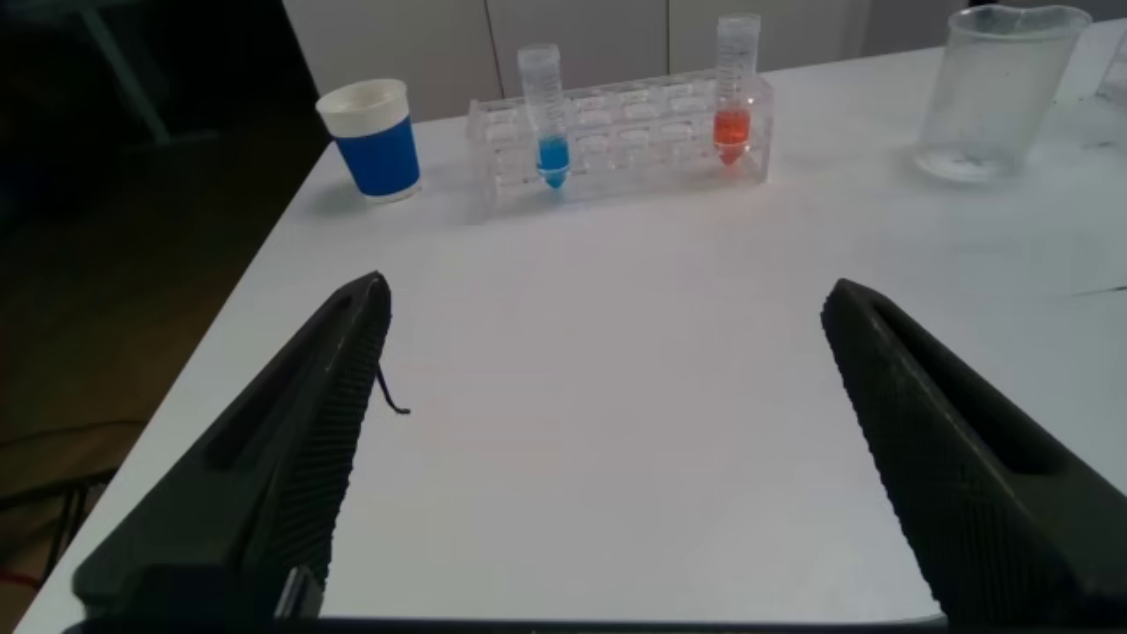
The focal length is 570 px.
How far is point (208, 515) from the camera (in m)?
0.07
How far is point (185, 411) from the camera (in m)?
0.35
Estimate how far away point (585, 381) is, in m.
0.33
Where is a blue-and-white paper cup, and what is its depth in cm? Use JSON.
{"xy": [365, 113], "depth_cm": 46.6}
